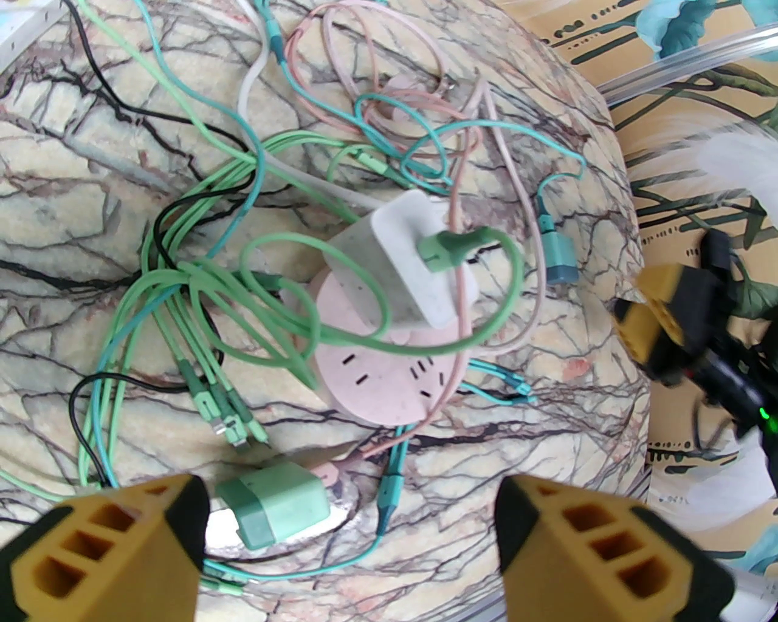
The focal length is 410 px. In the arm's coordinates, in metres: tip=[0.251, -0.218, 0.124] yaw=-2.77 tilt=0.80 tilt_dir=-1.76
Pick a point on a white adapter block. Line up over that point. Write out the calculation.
White adapter block: pixel (382, 243)
Where the gripper would land: (224, 427)
Gap right in the picture ≈ 0.038 m
Gap up in the picture ≈ 0.076 m
Picture right, in the arm's axes = (cos(yaw), sin(yaw)) = (cos(-2.77), sin(-2.77)) = (-0.932, -0.363)
Picture up, in the arm's axes = (-sin(yaw), cos(yaw)) = (0.363, -0.932)
Move = gap right · picture right + gap up · picture up = 0.038 · (-0.932, -0.363) + 0.076 · (0.363, -0.932) = (-0.008, -0.085) m
Target = tip + move = (0.251, -0.218) + (-0.008, -0.085) = (0.243, -0.303) m
Distance to move = √((-0.008)² + (-0.085)²) = 0.085 m
Lined up already (within 0.02 m)? 0.085 ≥ 0.02, so no
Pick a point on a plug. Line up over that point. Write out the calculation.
Plug: pixel (557, 247)
Where the gripper would land: (224, 427)
Gap right in the picture ≈ 0.276 m
Gap up in the picture ≈ 0.132 m
Picture right, in the arm's axes = (cos(yaw), sin(yaw)) = (cos(-2.77), sin(-2.77)) = (-0.932, -0.363)
Picture up, in the arm's axes = (-sin(yaw), cos(yaw)) = (0.363, -0.932)
Move = gap right · picture right + gap up · picture up = 0.276 · (-0.932, -0.363) + 0.132 · (0.363, -0.932) = (-0.209, -0.223) m
Target = tip + move = (0.251, -0.218) + (-0.209, -0.223) = (0.042, -0.441) m
Distance to move = √((-0.209)² + (-0.223)²) = 0.306 m
Lined up already (within 0.02 m)? 0.306 ≥ 0.02, so no
